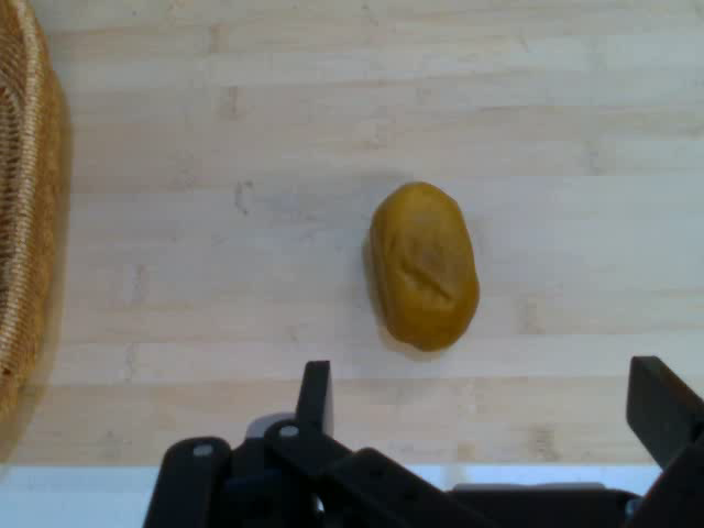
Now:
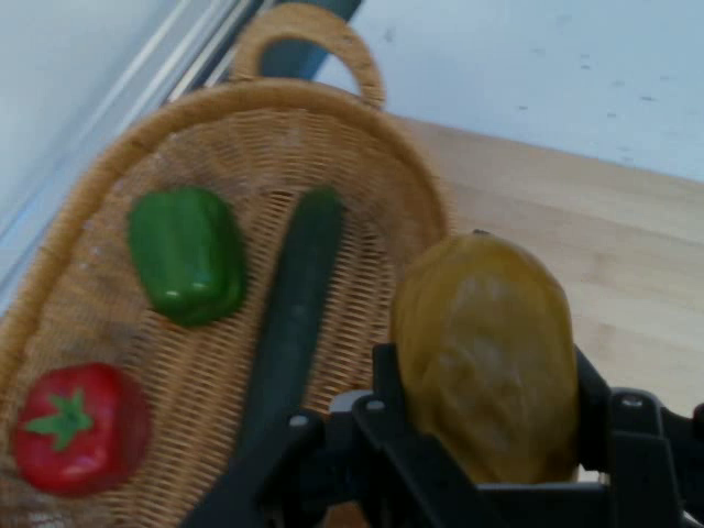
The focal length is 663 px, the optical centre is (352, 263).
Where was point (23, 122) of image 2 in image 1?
out of view
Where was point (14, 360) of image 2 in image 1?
out of view
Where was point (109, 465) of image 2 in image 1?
out of view
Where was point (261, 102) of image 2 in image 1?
out of view
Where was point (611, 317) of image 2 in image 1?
[260, 80]
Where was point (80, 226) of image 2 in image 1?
out of view
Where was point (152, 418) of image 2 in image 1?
out of view
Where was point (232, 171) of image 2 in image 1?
out of view
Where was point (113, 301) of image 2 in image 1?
out of view
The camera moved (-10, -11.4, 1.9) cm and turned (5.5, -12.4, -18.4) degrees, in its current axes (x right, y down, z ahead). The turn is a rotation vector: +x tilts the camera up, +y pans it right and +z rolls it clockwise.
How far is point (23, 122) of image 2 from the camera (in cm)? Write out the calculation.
Match in image 1: out of view, so can't triangulate
Estimated depth ≈ 50.2 cm
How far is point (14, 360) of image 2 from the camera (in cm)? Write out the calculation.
Match in image 1: out of view, so can't triangulate
Estimated depth ≈ 40.9 cm
